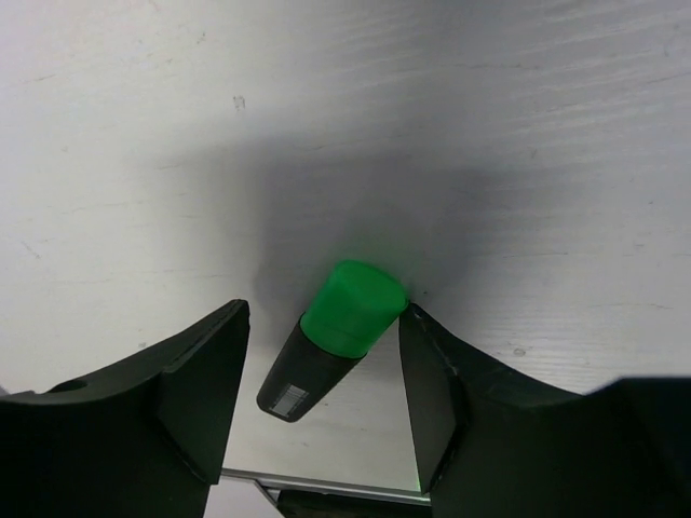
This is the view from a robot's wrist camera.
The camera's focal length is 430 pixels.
- side-to-side offset of the black green-capped marker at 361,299 from fingertips
- right 0.013 m
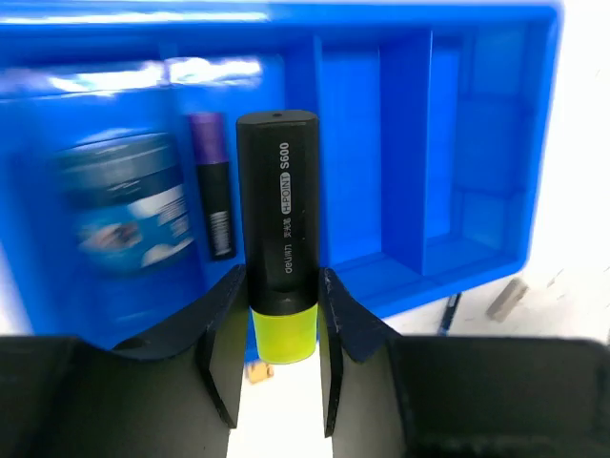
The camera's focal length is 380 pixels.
- side-to-side offset of the blue tray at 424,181 from fingertips
- right 0.098 m
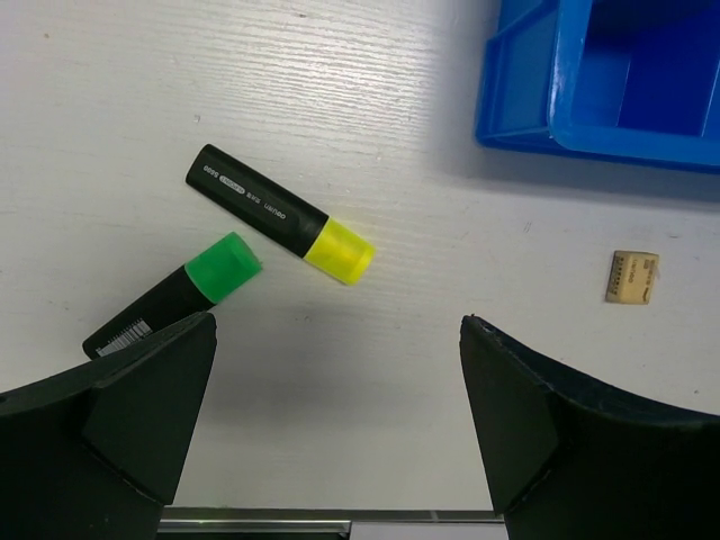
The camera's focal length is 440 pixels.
- side-to-side offset of the green-capped marker at 200,284 from fingertips
- left 0.074 m
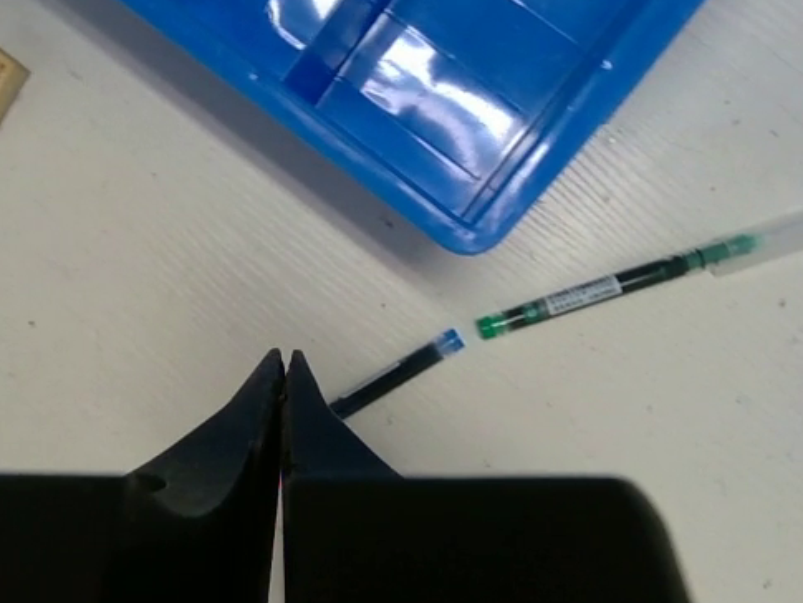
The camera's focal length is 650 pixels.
- side-to-side offset of the blue tray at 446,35 from fingertips
- right 0.061 m
